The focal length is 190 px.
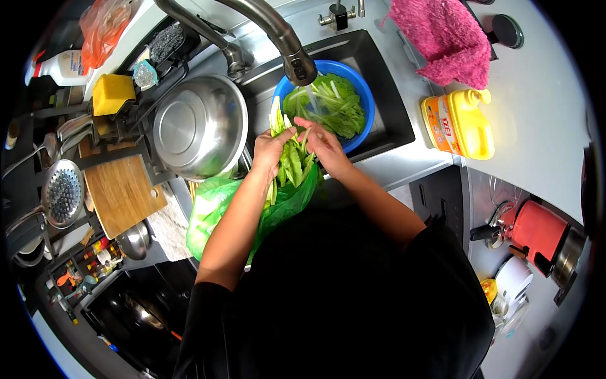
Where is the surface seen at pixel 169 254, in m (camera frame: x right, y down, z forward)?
(-0.564, 0.271, 0.668)

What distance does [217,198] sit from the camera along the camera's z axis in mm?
463

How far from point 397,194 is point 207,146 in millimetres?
1324

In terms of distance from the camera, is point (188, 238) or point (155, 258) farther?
point (155, 258)

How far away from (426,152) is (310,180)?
1.163ft

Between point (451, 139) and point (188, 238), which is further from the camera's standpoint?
point (188, 238)

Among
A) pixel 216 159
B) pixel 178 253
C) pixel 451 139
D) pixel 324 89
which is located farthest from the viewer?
pixel 178 253

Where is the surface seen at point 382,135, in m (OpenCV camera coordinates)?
(0.299, -0.202, 0.640)

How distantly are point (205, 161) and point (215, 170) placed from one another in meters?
0.069

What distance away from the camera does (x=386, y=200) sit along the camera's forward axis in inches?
14.56

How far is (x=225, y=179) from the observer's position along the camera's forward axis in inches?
19.76

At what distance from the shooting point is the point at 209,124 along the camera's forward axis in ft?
1.334

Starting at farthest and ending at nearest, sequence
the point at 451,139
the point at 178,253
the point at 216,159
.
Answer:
the point at 178,253
the point at 216,159
the point at 451,139

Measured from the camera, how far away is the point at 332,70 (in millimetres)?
532

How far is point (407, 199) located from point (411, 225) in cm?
115.8

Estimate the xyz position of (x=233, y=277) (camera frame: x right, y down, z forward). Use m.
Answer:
(-0.122, 0.159, 0.318)

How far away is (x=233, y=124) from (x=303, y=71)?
1.090 ft

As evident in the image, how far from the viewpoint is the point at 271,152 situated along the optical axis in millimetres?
392

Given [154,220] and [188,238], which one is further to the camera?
[154,220]

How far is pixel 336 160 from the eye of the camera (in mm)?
380

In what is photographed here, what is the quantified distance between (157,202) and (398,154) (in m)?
0.721

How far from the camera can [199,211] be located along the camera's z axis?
483 mm

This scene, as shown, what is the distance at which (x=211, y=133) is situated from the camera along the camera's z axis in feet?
1.373
